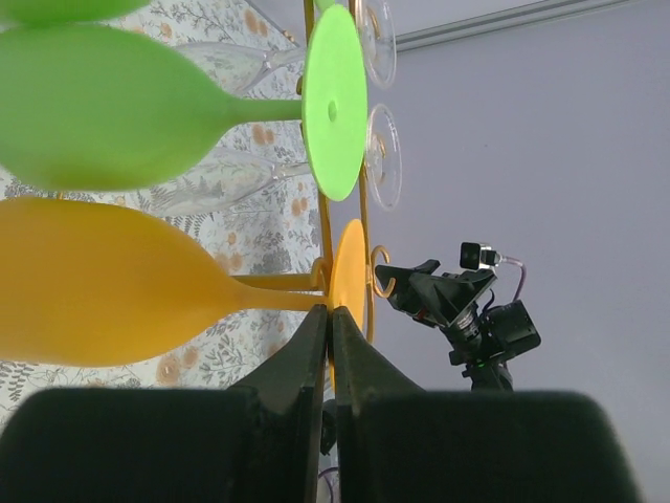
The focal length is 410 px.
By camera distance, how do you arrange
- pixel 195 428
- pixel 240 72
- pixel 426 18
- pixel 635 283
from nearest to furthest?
pixel 195 428 → pixel 240 72 → pixel 635 283 → pixel 426 18

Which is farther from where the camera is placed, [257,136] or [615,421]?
[615,421]

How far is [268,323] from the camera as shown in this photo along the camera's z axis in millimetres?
760

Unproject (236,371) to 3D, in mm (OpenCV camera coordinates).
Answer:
(-167, 187, 664)

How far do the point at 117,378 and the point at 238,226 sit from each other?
0.303 meters

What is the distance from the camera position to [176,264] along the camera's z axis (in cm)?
16.7

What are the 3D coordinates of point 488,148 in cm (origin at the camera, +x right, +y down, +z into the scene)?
(32.8, -23.8, 88.7)

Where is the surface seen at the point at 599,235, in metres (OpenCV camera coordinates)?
(0.528, -0.044, 0.815)

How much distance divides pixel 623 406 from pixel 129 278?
974 mm

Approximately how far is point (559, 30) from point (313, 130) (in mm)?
923

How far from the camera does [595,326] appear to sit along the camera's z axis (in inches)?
32.57

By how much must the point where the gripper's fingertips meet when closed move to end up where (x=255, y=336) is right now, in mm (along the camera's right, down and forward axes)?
(-141, 122, 569)

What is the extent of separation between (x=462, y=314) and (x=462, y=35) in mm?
660

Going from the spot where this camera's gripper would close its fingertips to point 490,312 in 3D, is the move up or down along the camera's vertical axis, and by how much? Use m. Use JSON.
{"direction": "down", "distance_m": 0.060}

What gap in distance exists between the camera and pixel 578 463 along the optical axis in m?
0.031

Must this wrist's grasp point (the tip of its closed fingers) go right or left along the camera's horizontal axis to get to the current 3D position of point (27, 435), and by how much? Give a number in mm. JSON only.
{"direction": "left", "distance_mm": 21}

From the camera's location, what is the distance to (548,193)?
84.7 centimetres

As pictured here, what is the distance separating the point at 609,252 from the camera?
0.810 metres

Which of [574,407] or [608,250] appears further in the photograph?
[608,250]

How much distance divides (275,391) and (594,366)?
0.953 m

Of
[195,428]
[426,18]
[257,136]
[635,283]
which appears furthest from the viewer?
[426,18]

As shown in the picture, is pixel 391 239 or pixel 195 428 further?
pixel 391 239

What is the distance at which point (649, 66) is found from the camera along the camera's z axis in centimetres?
77.1

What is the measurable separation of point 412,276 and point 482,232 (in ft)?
1.464

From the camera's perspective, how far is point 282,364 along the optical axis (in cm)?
8.7

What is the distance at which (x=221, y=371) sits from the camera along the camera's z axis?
2.067ft

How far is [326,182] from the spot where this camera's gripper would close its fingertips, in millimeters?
46
